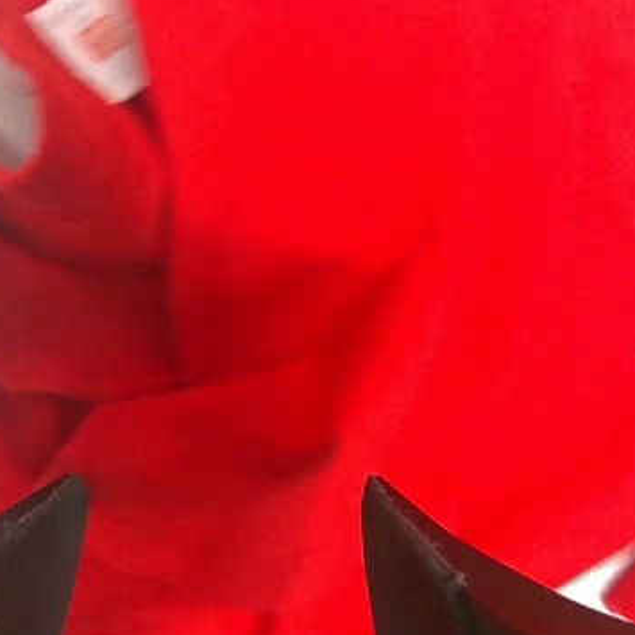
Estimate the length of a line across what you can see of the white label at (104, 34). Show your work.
Real size ≈ 1.7 cm
Edge pixels: (68, 66), (134, 10)
Size in the image = sqrt((134 - 68)^2 + (66 - 10)^2) = 87 px
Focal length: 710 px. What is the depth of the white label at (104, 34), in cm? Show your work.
Distance = focal length * real size / size in the image = 710 * 1.7 / 87 = 13.9 cm
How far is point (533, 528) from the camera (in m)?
0.242
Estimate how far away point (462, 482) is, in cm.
22.3
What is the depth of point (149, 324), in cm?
16.0
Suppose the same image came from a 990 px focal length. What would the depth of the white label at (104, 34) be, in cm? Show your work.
Distance = focal length * real size / size in the image = 990 * 1.7 / 87 = 19.3 cm
